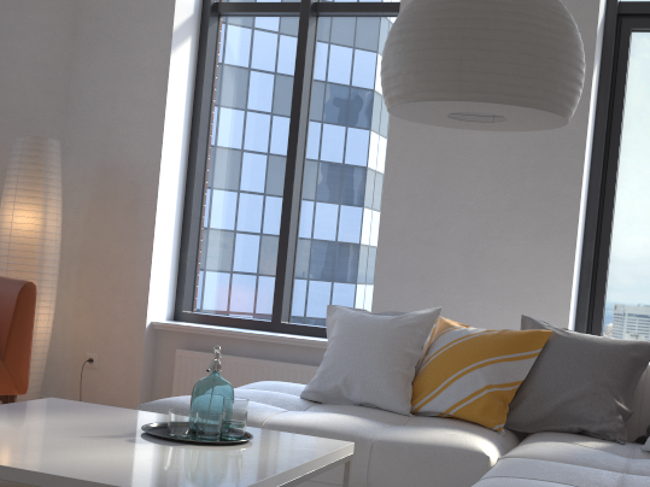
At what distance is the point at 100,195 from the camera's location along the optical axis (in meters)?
6.12

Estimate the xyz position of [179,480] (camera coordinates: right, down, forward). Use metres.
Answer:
(-0.34, 0.55, 2.45)

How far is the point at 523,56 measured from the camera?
116 inches

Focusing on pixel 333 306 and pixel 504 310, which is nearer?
pixel 333 306

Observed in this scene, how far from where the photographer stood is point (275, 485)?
2636 mm

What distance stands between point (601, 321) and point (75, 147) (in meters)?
3.10

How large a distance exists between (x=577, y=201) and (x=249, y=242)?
198 cm

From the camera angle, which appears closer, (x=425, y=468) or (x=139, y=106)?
(x=425, y=468)

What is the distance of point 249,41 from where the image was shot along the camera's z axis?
639cm

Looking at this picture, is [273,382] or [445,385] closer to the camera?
[445,385]

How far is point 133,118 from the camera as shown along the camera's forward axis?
609cm

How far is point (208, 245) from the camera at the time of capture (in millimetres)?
6403

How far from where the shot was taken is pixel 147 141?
6046 mm

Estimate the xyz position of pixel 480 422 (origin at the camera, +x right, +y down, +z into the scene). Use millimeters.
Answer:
(587, 677, 4043)

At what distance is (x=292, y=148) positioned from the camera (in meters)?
6.13

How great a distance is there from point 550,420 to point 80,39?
3626 mm

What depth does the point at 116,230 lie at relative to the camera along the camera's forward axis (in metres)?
6.08

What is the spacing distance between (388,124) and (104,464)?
11.1 feet

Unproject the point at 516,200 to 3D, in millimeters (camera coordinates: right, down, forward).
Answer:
(953, -211, 5385)

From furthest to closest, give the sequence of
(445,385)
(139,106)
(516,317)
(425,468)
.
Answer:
(139,106) → (516,317) → (445,385) → (425,468)

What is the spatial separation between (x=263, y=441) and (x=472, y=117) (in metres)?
1.26

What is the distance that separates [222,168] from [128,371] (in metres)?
1.34

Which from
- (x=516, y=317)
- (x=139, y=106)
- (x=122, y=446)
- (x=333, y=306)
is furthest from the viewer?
(x=139, y=106)
